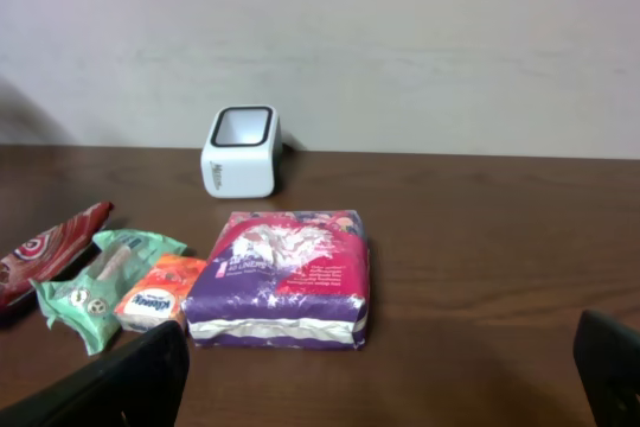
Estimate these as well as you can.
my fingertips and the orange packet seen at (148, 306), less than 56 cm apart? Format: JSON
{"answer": true}
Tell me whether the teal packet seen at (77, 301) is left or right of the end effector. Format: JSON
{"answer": "left"}
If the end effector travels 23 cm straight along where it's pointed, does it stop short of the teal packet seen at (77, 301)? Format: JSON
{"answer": false}
